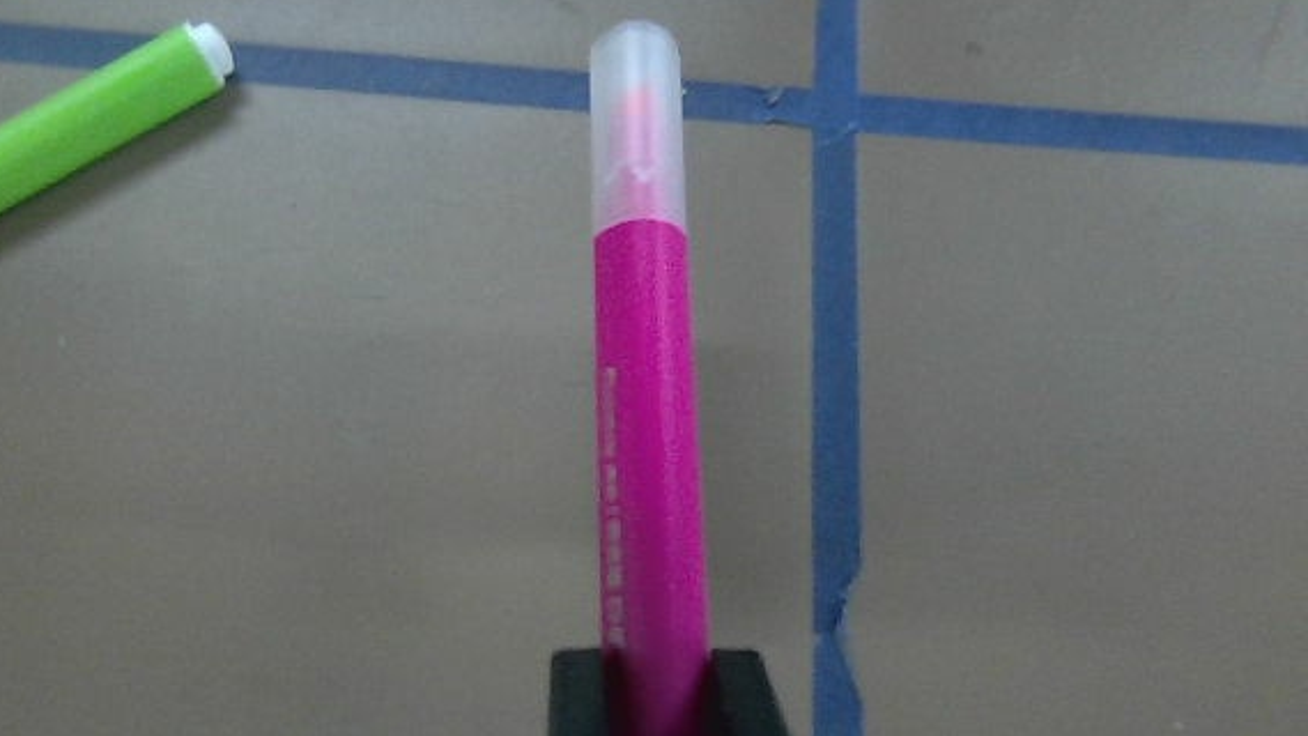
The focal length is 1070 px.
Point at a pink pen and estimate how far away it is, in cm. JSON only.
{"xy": [656, 645], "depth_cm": 14.4}
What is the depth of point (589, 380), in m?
0.224
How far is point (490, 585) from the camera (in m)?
0.211
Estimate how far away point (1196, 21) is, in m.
0.256
